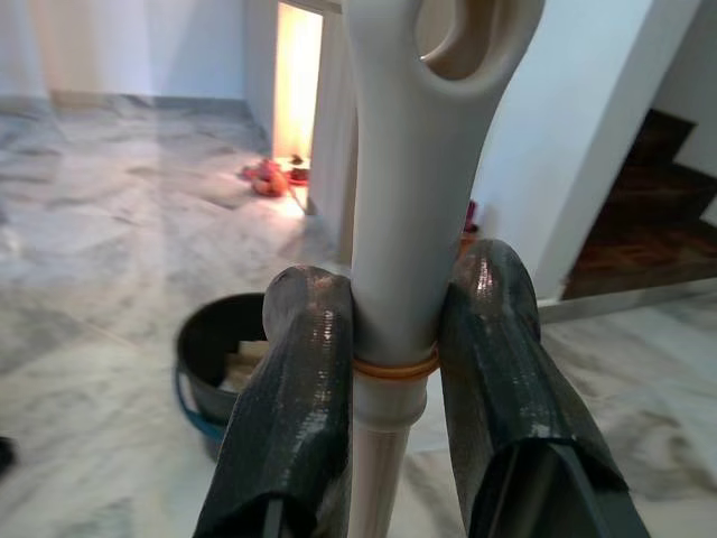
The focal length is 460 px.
What's the camera depth reading for the surface at column 429, row 258?

8.3 cm

Tell me the distance from the viewpoint to the surface at column 64, row 399.

100.5 cm

As seen in the photo, which lies farther from the camera: the surface at column 160, row 499 or the surface at column 36, row 389?

The surface at column 36, row 389

How far would I have to move to get from the surface at column 160, row 499 to the surface at column 424, row 305 in a straight line?

98.1 cm

If I drew a straight line from the surface at column 64, row 399 to the surface at column 80, row 512, how long would it be?

26.5 cm

Can you tell if the surface at column 424, row 305 is more than 20 cm away from the camera? (Y/N)

N

Estimate the camera's range to the surface at column 80, row 512.

84.6 cm

Estimate how far from the lens the surface at column 346, row 295 is.

9.1 cm

